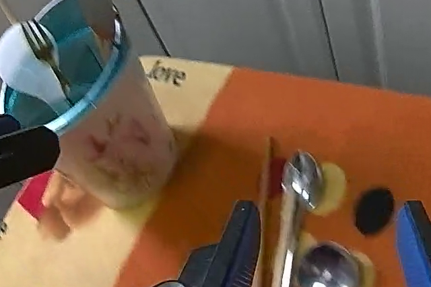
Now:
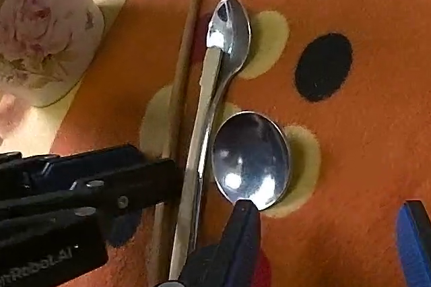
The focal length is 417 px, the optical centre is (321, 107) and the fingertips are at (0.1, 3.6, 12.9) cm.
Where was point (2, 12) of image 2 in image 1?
[113, 134]
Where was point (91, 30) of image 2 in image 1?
[171, 152]
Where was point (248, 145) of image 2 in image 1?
[323, 266]
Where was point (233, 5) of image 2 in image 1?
[307, 159]
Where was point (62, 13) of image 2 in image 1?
[155, 139]
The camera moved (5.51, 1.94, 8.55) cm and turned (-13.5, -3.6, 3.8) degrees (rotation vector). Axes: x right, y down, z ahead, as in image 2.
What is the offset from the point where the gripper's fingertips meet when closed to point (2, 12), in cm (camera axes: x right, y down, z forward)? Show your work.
Same point in image 1: (113, 134)
Lens distortion: too large to triangulate
Depth by eye: about 18.0 cm
Right of the camera: about -18.1 cm
Down from the camera: about -5.4 cm
From the fingertips = (right, down, depth) - fingertips = (-18.1, -5.4, 18.0) - (0.1, 3.6, 12.9) = (-18.2, -9.0, 5.1) cm
If I closed now, would that point be between the fingertips? no
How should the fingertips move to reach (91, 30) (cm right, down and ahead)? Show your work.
Same point in image 1: (171, 152)
Lens distortion: too large to triangulate
Depth by eye: about 25.4 cm
Right of the camera: about -16.0 cm
Down from the camera: about -5.4 cm
From the fingertips = (right, down, depth) - fingertips = (-16.0, -5.4, 25.4) - (0.1, 3.6, 12.9) = (-16.1, -9.0, 12.5) cm
If I closed now, would that point be between the fingertips? no
